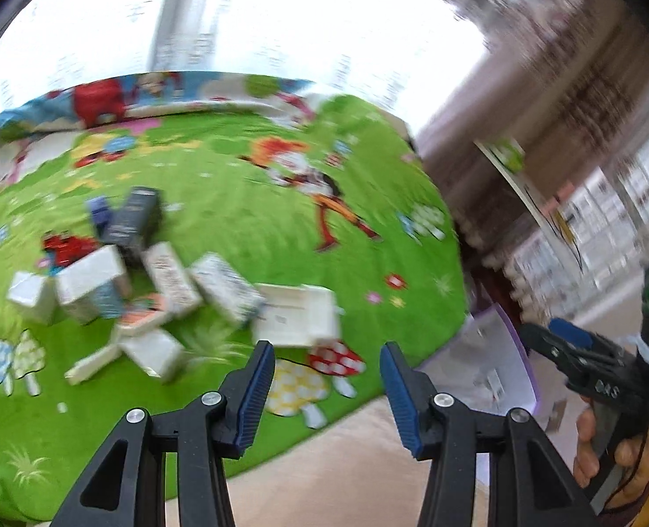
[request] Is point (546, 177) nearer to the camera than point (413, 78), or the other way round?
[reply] Point (413, 78).
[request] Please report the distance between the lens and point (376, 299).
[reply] Point (376, 299) sits about 33.6 cm away.
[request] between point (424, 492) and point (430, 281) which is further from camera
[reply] Point (430, 281) lies farther out.
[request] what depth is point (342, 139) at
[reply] Point (342, 139) sits about 46.0 cm away.
